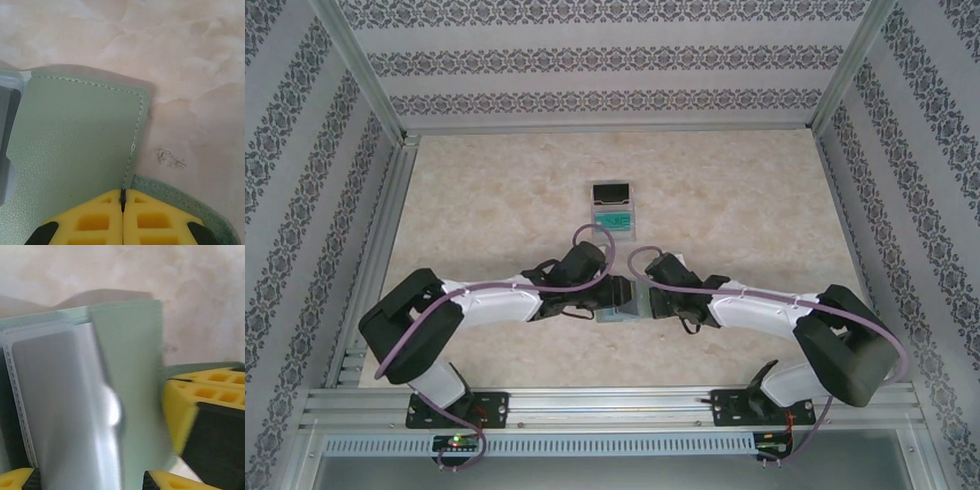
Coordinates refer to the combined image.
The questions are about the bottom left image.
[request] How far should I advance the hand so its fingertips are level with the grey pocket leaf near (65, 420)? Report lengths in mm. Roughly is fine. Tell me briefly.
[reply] Looks like 37 mm.
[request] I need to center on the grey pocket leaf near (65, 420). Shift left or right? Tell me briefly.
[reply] My answer: left.
